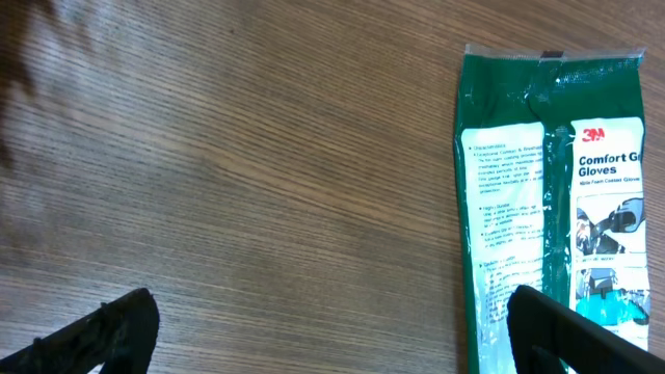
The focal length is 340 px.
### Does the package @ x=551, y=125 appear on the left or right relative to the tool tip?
Right

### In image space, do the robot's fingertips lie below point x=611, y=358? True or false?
False

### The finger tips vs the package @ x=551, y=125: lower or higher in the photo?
Lower

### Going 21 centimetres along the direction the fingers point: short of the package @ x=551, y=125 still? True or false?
False

